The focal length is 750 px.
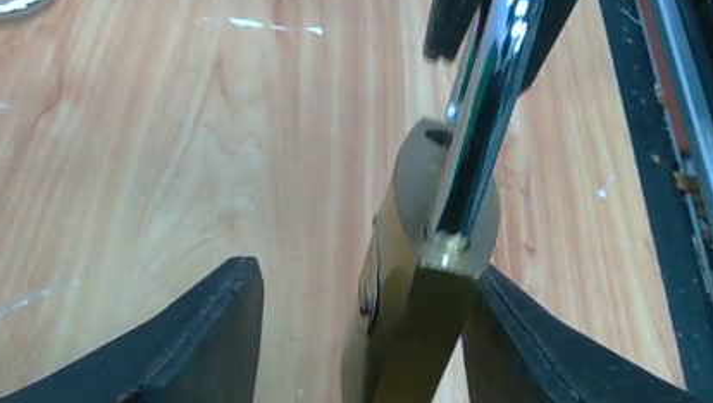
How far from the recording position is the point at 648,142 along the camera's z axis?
361 mm

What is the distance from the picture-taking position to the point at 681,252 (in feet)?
1.07

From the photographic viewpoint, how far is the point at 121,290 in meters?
0.26

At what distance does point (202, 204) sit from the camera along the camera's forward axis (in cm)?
28.1

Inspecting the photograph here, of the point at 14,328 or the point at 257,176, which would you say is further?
the point at 257,176

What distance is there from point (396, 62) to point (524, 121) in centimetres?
6.3

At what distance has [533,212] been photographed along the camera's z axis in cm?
30.2

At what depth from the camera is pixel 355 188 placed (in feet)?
0.97

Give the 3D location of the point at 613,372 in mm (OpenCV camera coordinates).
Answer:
(31, 20, 89)

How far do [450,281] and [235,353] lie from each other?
3.9 centimetres

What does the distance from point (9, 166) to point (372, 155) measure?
14.0 centimetres

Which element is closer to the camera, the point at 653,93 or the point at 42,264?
the point at 42,264

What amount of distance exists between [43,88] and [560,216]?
0.22 meters

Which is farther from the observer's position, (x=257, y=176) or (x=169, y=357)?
(x=257, y=176)

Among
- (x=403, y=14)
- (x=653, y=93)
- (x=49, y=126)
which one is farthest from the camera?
(x=653, y=93)

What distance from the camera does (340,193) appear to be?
0.962ft

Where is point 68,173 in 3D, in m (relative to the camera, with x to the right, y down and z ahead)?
(-0.109, -0.011, 0.280)

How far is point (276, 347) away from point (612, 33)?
0.26 meters

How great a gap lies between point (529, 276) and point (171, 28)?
0.620 feet

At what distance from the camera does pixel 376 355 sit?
113 mm

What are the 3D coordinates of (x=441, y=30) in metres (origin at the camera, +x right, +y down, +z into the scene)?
(0.012, -0.025, 0.108)

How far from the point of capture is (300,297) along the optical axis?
265mm

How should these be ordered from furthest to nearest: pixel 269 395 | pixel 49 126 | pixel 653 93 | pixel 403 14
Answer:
pixel 653 93 → pixel 403 14 → pixel 49 126 → pixel 269 395
